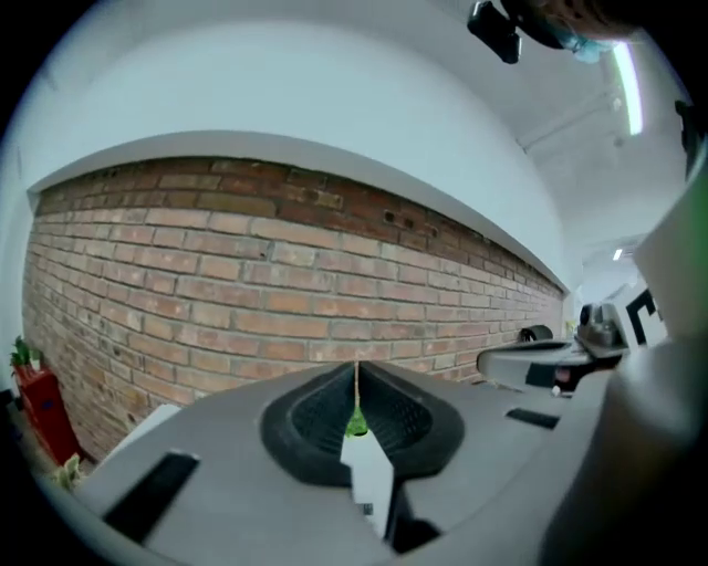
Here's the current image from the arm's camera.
Q1. How far away does pixel (482,242) sit from the point where this was shot? Use centimeters. Roughly is fine. Format: JSON
A1. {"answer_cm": 65}

Q2. Which of these two is further from the camera: pixel (453,200), pixel (403,420)? Format: JSON
A2. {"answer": "pixel (453,200)"}

Q3. i need the depth for pixel (418,286)
Use centimeters. Roughly is fine. Format: JSON
A3. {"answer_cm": 51}

Q4. Please report the distance between the lens and pixel (299,269). Use centimeters. Roughly is fine. Format: JSON
A4. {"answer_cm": 40}

